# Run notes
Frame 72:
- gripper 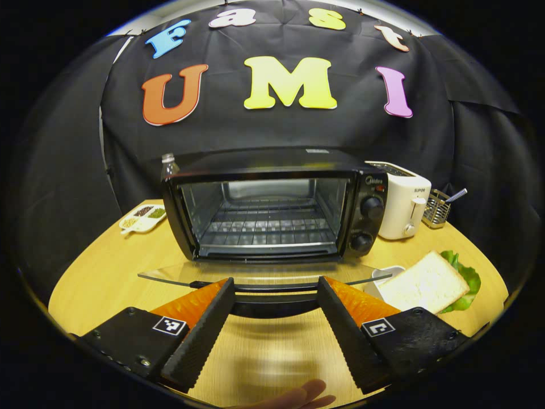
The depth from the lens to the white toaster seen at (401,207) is 295 millimeters.
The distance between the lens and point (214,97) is 526 millimeters.
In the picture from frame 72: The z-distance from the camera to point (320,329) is 184 millimeters.
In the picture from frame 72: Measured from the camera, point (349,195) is 233 millimeters away.
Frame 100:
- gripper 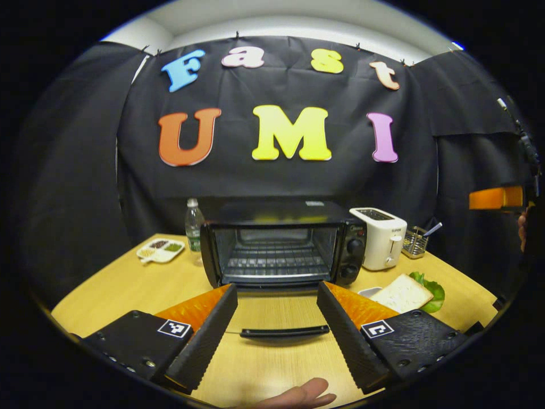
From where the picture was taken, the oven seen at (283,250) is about 501 millimeters away.
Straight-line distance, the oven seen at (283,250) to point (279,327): 262 millimeters.
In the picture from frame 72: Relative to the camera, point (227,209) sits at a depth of 432 millimeters.
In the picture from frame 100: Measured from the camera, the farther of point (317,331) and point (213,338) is point (317,331).
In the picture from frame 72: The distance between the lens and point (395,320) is 58 millimeters.
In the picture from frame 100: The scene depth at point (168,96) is 627 millimeters.
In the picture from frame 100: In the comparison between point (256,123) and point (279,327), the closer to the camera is point (279,327).
